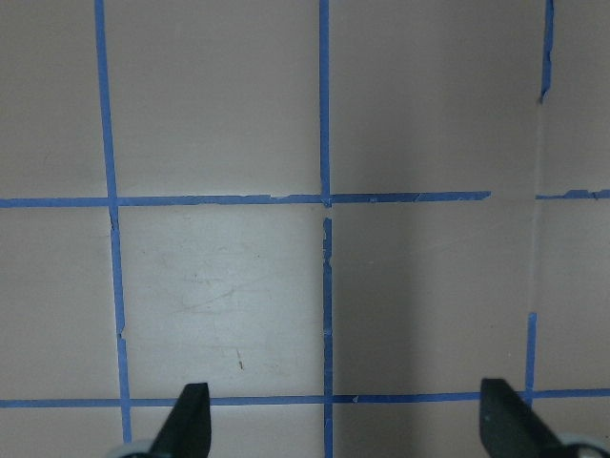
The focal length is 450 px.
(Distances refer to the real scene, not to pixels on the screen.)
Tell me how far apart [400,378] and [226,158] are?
32.9 centimetres

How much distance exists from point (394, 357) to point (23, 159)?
0.476m

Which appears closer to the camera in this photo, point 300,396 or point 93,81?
point 93,81

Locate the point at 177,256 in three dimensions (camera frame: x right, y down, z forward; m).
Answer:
(-0.154, 0.032, 0.509)

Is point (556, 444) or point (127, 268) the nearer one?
point (556, 444)

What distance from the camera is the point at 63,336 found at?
1.708 feet

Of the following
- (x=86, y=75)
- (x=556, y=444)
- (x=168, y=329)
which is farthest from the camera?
(x=168, y=329)

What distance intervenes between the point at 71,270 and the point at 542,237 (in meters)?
0.541

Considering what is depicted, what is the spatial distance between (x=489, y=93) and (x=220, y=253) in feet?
1.136

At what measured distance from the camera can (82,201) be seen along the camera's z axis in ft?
1.633

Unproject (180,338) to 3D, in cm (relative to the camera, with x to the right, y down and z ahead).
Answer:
(-15.6, 12.9, 52.3)

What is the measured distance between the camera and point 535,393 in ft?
1.769

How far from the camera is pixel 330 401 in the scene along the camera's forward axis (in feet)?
1.759

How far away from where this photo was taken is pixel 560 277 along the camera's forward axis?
0.518 m

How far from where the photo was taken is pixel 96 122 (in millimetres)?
484

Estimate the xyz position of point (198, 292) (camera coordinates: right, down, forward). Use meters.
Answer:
(-0.132, 0.074, 0.516)

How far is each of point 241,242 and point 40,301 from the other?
0.799 ft

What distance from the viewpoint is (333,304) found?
20.48 inches

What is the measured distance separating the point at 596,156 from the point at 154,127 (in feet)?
1.609

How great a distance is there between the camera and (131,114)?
483 millimetres

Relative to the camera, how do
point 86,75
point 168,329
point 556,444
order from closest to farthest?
point 556,444, point 86,75, point 168,329

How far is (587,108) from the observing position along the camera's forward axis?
489 mm
